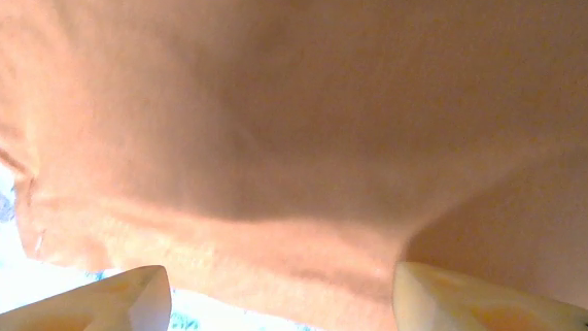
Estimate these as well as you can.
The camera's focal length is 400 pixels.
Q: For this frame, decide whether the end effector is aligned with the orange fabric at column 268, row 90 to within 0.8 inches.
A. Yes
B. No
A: B. No
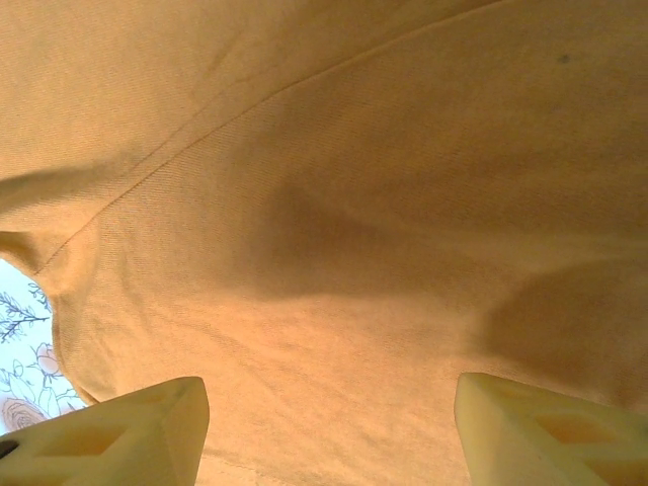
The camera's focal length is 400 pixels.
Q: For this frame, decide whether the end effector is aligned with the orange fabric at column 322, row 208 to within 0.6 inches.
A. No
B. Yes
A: A. No
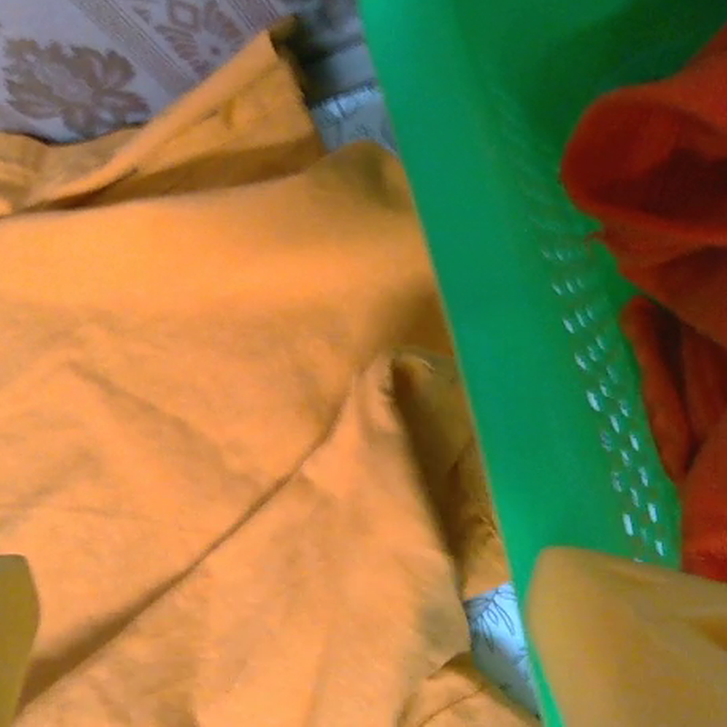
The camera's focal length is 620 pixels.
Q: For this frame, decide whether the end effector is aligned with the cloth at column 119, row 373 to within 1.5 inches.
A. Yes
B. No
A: B. No
